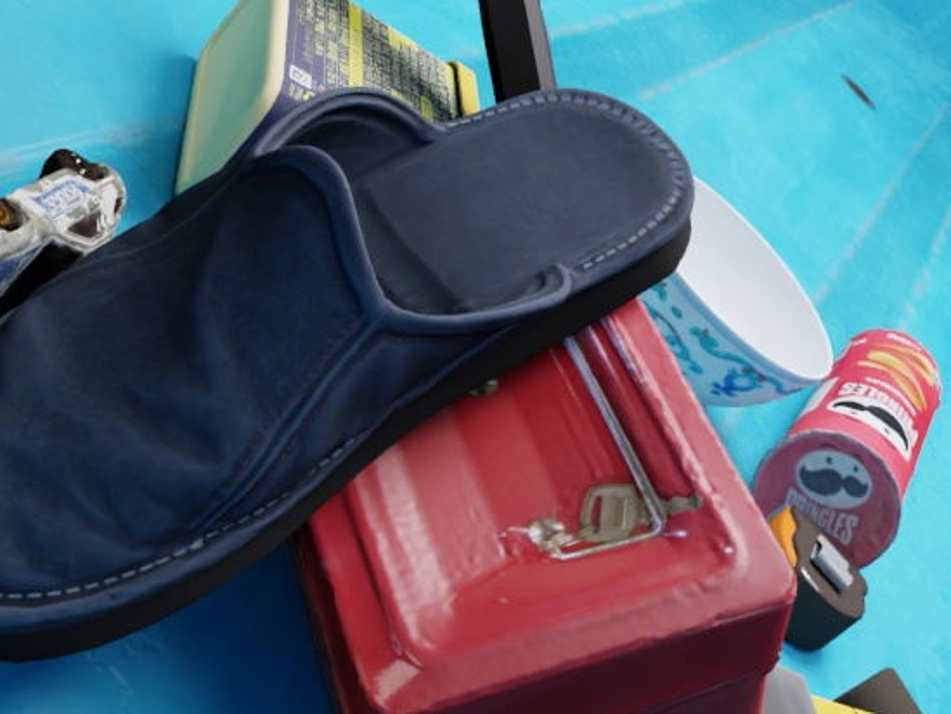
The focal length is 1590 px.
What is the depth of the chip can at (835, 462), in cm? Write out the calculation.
Opposite edges: (914, 337), (813, 524)
Real size across the line of sight ≈ 11.7 cm
Size in the image = √((914 − 813)² + (524 − 337)²) = 213 px
Depth = focal length × real size / size in the image = 1590 × 11.7 / 213 = 87.3 cm
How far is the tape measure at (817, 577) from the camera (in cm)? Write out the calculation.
Opposite edges: (794, 507), (814, 651)
Real size across the line of sight ≈ 6.8 cm
Size in the image = √((814 − 794)² + (651 − 507)²) = 145 px
Depth = focal length × real size / size in the image = 1590 × 6.8 / 145 = 74.6 cm
